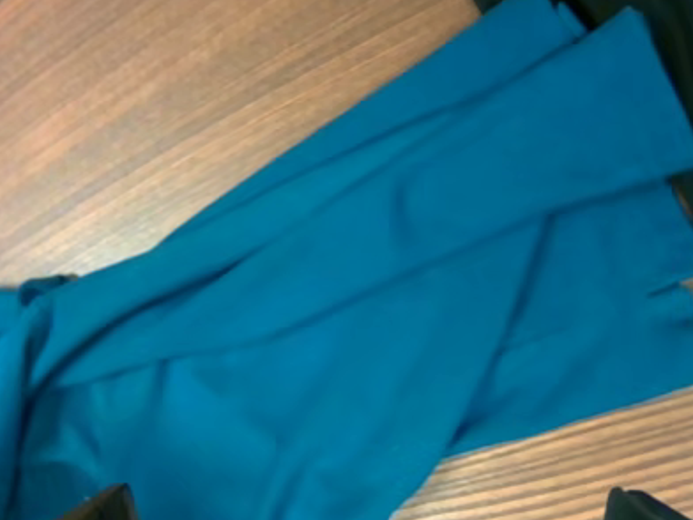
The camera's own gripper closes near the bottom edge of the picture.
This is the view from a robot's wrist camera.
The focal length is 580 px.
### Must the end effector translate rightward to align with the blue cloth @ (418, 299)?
Yes.

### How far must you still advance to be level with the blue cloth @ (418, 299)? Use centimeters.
26.8 cm.

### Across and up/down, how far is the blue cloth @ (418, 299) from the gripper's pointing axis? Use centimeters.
2.1 cm to the right / 8.0 cm down.

